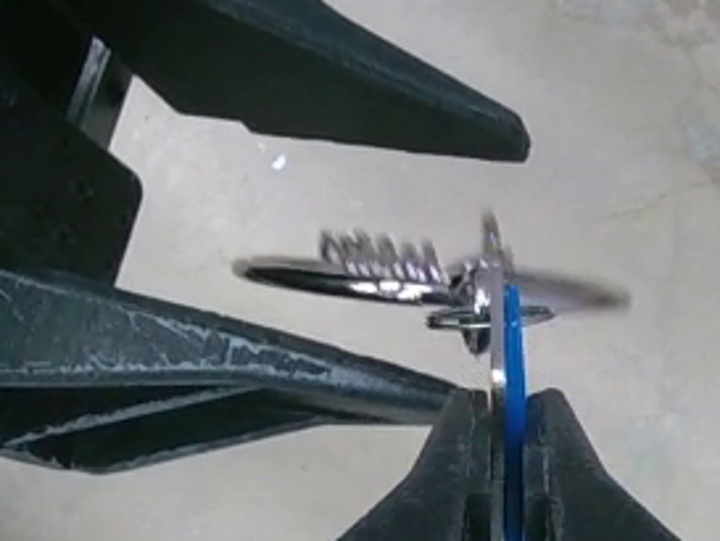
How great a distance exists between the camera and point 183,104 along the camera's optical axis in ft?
0.69

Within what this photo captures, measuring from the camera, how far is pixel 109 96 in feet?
0.71

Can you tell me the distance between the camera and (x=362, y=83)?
0.590ft

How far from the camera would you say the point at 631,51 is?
45.3cm

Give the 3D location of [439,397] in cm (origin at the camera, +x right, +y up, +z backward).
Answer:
(1.3, -2.1, -17.2)

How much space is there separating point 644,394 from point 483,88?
5.95 inches

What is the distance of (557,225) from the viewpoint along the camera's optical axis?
445 millimetres

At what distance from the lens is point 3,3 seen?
18.0cm

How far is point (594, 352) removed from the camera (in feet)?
1.43

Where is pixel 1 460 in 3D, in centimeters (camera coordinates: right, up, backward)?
(-14.7, -7.9, -45.3)

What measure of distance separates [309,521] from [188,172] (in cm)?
15.7

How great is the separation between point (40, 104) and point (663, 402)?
0.31m

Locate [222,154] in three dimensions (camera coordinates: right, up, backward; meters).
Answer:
(-0.057, 0.050, -0.463)

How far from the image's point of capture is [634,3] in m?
0.46

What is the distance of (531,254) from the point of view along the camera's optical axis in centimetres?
44.5

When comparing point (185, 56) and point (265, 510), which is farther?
point (265, 510)

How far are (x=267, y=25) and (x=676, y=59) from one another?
32.4 cm

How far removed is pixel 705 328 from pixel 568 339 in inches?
2.37

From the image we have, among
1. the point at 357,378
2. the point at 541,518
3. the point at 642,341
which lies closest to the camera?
the point at 541,518

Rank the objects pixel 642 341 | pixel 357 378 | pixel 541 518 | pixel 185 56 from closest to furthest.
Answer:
pixel 541 518 < pixel 357 378 < pixel 185 56 < pixel 642 341

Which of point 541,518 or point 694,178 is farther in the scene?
point 694,178

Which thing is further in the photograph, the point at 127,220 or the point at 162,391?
the point at 127,220

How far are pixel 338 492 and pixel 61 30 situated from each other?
0.28 m
